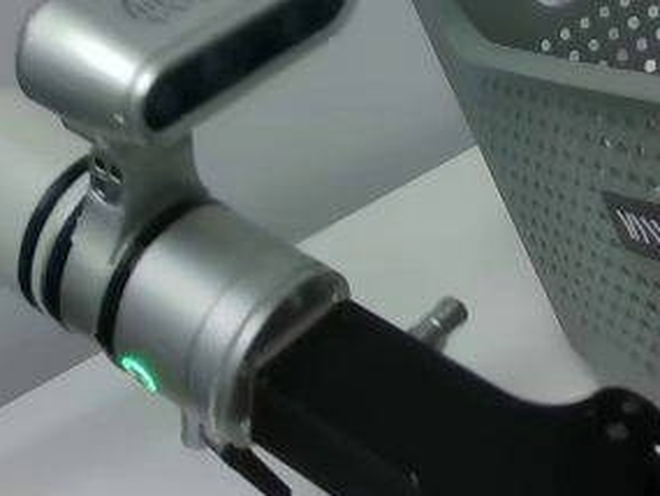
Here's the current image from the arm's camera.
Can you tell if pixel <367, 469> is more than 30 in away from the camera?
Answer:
No.
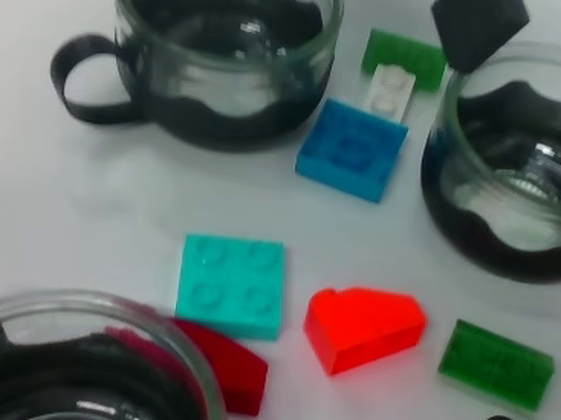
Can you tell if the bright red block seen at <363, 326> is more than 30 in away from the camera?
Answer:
No.
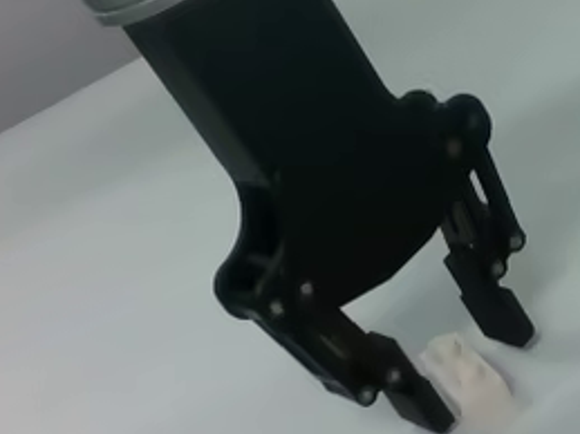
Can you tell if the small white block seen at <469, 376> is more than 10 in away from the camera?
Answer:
Yes.
